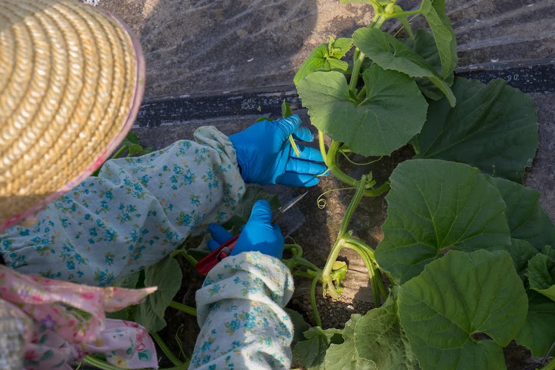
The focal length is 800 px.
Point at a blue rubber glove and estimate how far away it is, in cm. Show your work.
Location: (277, 154)
Opposite edges: (228, 138), (326, 167)
Size in the image = sqrt((326 - 228)^2 + (167 - 138)^2) = 102 px
True size ≈ 15.0 cm
Depth = focal length * true size / size in the image = 800 * 15.0 / 102 = 117.6 cm
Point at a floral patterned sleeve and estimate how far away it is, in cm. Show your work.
Location: (128, 213)
Opposite edges: (9, 266), (235, 162)
Size in the image = sqrt((235 - 9)^2 + (266 - 162)^2) = 249 px
True size ≈ 31.9 cm
Depth = focal length * true size / size in the image = 800 * 31.9 / 249 = 102.5 cm
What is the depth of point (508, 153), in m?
1.127
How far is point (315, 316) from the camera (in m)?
1.111
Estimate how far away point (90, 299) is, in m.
0.704
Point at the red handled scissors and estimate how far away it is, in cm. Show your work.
Location: (233, 240)
Opposite edges: (197, 270), (308, 191)
Size in the image = sqrt((308 - 197)^2 + (270 - 191)^2) = 136 px
True size ≈ 18.9 cm
Depth = focal length * true size / size in the image = 800 * 18.9 / 136 = 111.2 cm
